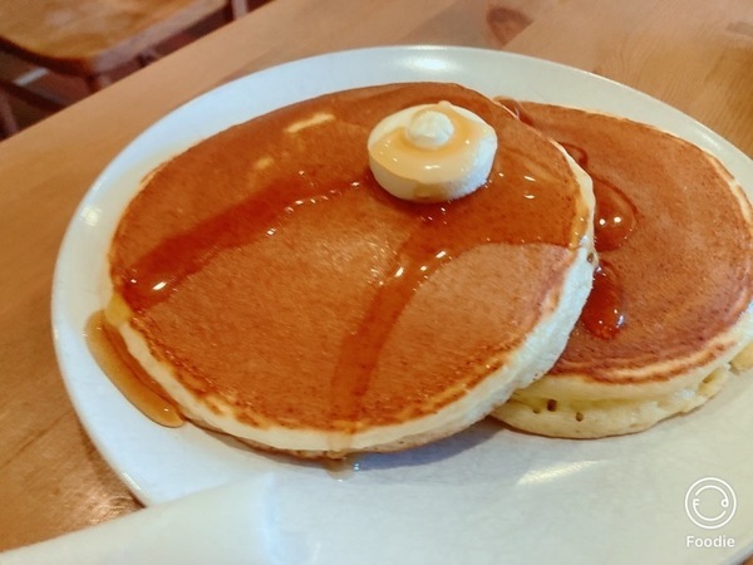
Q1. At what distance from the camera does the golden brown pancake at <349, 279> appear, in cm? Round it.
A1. Close to 33 cm.

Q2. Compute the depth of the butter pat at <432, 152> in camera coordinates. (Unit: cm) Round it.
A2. Roughly 34 cm.

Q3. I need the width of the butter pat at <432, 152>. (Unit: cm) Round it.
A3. About 4 cm across.

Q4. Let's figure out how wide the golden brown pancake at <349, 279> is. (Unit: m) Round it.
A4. About 0.14 m.

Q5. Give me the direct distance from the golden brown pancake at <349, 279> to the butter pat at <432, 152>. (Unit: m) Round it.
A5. Around 0.05 m, point to point.

